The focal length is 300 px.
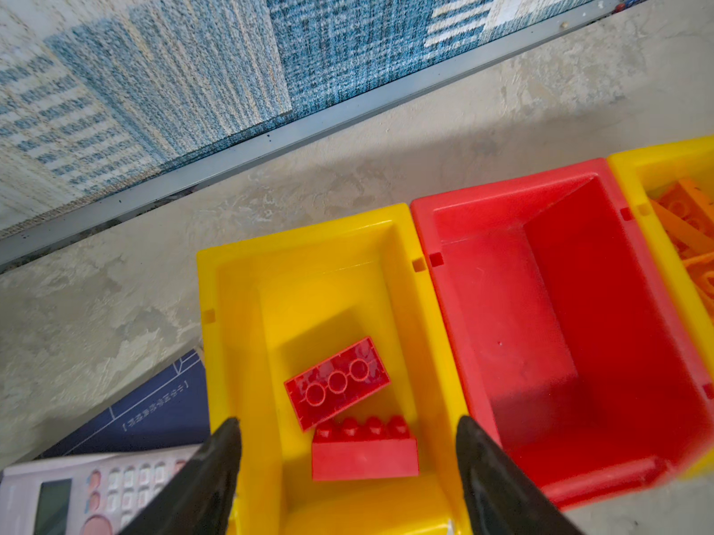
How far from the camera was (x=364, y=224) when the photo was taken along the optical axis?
0.16m

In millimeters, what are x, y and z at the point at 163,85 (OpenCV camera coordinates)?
(-140, -124, 209)

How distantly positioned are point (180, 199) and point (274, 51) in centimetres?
13.6

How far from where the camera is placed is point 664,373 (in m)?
0.17

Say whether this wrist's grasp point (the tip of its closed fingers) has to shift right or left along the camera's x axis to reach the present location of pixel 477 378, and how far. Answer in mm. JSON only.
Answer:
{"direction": "right", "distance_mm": 62}

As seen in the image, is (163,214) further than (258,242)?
Yes

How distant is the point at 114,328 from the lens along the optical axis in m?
0.22

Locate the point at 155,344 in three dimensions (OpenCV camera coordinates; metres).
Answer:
(-0.152, 0.054, 0.222)

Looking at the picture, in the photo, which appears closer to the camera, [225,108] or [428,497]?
[428,497]

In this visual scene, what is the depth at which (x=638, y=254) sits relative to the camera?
166mm

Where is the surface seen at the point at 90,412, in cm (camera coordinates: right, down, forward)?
(-18.9, 9.6, 20.9)

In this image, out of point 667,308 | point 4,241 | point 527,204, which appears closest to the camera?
point 667,308

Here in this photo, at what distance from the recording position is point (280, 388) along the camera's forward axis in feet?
0.71

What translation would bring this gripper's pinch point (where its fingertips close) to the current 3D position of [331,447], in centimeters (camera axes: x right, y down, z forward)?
(-1.1, 5.0, 8.3)

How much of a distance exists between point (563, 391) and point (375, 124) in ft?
0.81

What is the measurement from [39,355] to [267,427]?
18.6 centimetres

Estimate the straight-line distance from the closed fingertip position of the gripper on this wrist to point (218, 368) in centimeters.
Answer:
8.1

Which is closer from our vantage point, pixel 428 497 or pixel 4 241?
pixel 428 497

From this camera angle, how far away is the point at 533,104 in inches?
10.90

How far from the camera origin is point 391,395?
21.7 cm

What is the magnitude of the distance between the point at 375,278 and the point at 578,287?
0.14 m

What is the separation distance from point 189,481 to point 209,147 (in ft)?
0.90

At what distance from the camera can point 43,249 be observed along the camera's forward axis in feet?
0.80

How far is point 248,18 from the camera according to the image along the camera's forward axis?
198mm

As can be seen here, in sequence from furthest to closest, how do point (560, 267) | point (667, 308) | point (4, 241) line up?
point (4, 241) → point (560, 267) → point (667, 308)

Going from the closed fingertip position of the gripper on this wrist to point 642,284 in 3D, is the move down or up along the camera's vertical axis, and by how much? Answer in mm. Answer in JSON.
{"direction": "up", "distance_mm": 40}

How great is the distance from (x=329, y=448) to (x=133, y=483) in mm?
121
